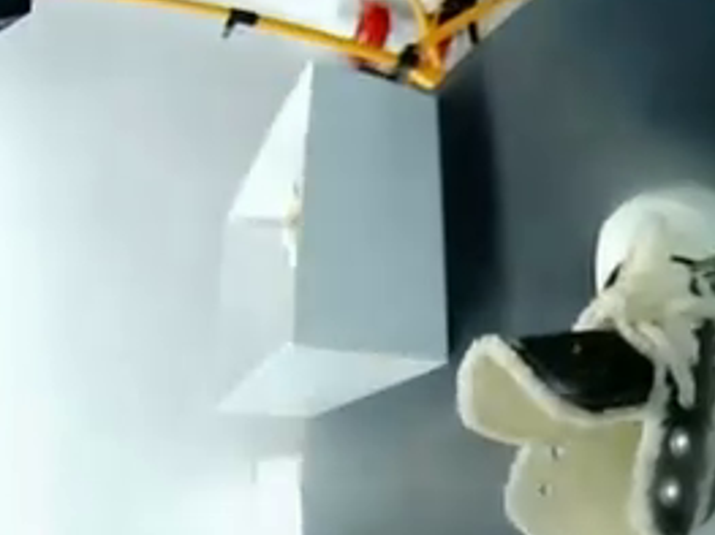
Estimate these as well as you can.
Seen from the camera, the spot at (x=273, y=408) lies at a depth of 72.8 cm.
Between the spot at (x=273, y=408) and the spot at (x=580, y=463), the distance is 54.8 cm.
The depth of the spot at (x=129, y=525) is 141.2 cm.
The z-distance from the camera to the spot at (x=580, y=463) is 23.2 cm.
